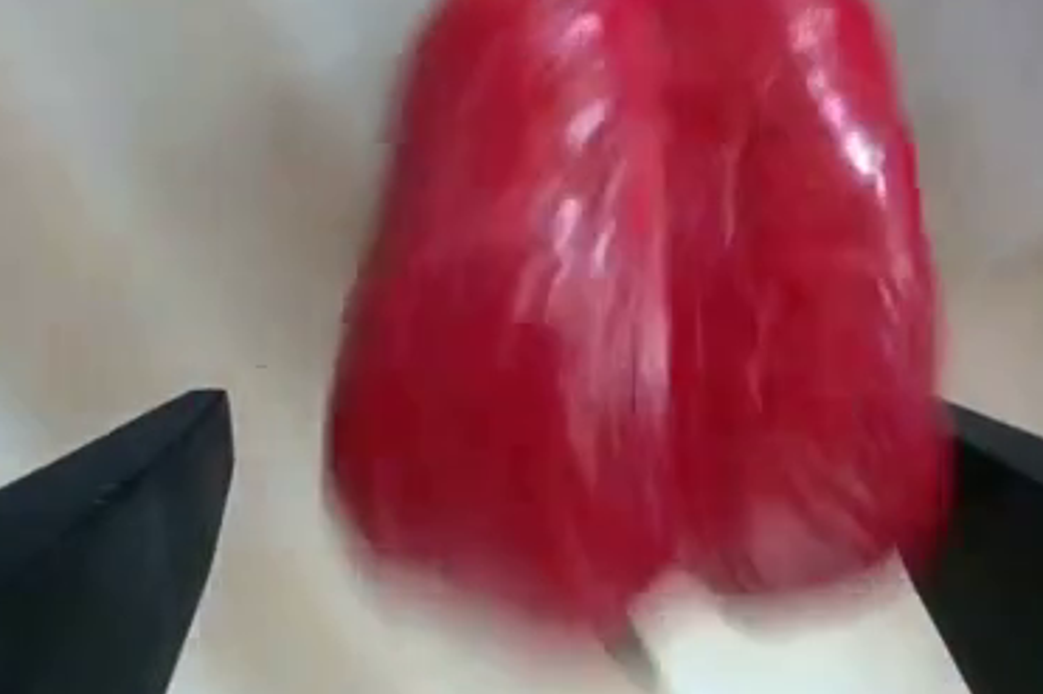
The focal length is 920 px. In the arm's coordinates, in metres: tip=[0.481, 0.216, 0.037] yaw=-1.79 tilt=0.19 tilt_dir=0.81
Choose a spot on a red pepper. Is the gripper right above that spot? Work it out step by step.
Red pepper: at (633, 403)
Where the gripper would land: (577, 443)
Error right in the image: about 0.007 m
Error up in the image: about 0.014 m
Image right, in the arm's axes = (cos(yaw), sin(yaw)) = (cos(-1.79), sin(-1.79)) = (-0.217, -0.976)
Image up, in the arm's axes = (-sin(yaw), cos(yaw)) = (0.976, -0.217)
Move = error right * image right + error up * image up = 0.007 * (-0.217, -0.976) + 0.014 * (0.976, -0.217) = (0.012, -0.010) m
New position = tip + move = (0.481, 0.216) + (0.012, -0.010) = (0.493, 0.206) m
Length of the move = sqrt(0.012^2 + (-0.010)^2) = 0.016 m
Lined up (within 0.02 m)? 0.016 < 0.02, so yes
